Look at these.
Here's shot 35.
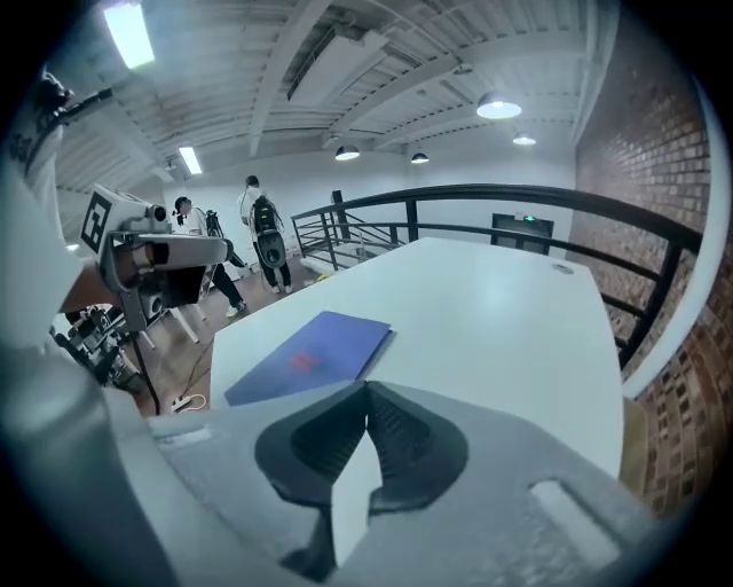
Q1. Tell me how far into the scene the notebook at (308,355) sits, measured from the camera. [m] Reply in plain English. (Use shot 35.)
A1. About 0.23 metres.

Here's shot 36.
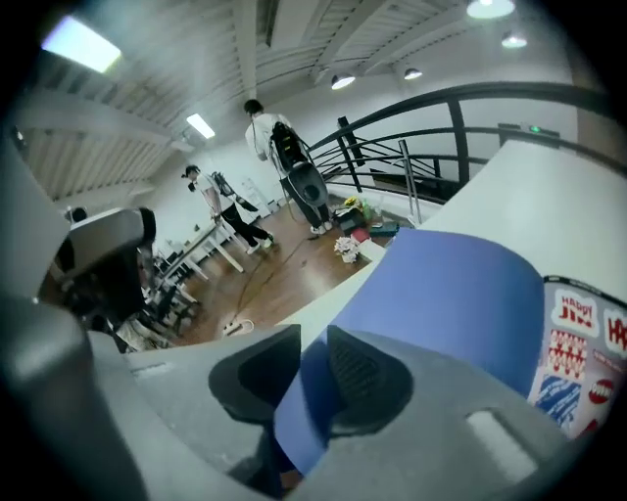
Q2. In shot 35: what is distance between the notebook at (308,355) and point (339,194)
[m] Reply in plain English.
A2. Roughly 3.96 metres in a straight line.

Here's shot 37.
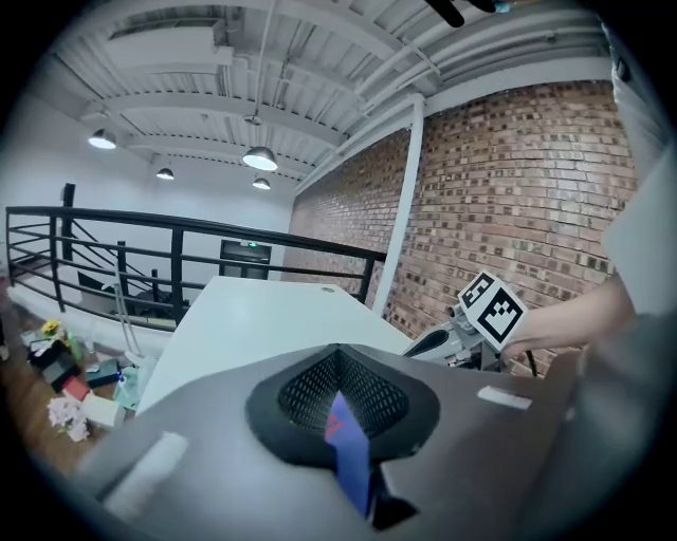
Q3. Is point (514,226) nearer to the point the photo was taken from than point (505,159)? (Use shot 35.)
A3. no

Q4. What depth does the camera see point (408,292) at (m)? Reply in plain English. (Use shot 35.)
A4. Depth: 0.33 metres.

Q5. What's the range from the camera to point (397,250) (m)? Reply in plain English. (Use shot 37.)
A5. That's 1.14 metres.

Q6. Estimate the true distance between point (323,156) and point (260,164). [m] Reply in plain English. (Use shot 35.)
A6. Looks like 1.68 metres.

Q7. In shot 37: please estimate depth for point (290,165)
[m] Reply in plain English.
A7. 3.88 metres, roughly.

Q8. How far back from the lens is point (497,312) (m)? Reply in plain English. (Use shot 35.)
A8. It's 0.23 metres away.

